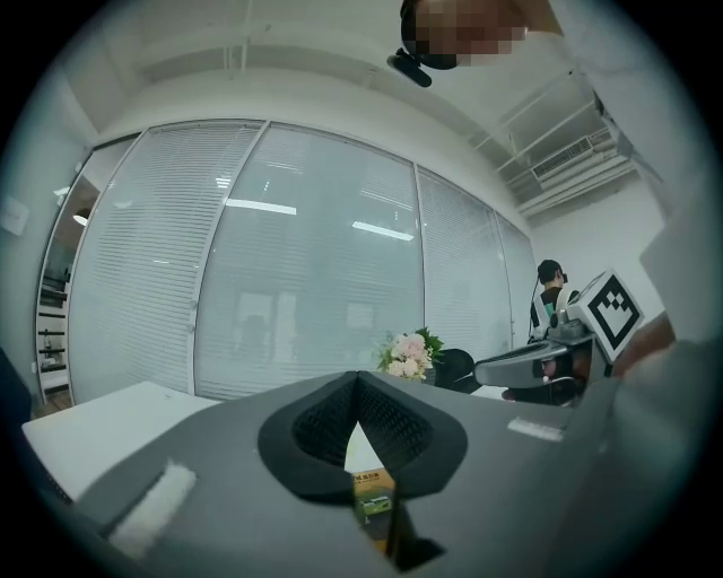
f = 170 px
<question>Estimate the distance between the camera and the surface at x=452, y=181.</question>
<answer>approximately 48.2 inches</answer>
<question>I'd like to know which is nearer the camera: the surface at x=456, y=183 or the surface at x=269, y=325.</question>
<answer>the surface at x=269, y=325</answer>
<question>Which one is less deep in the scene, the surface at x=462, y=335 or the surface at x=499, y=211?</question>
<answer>the surface at x=462, y=335</answer>
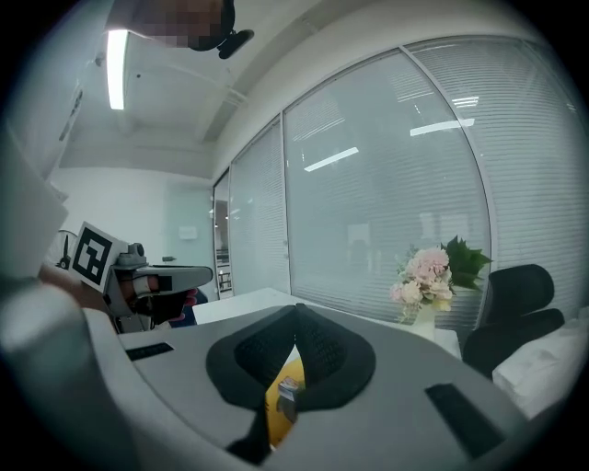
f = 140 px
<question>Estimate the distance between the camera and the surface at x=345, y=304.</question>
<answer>approximately 26.4 inches</answer>
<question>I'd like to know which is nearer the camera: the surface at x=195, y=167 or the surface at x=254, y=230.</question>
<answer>the surface at x=254, y=230</answer>
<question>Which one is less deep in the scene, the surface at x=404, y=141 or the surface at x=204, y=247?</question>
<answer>the surface at x=404, y=141</answer>
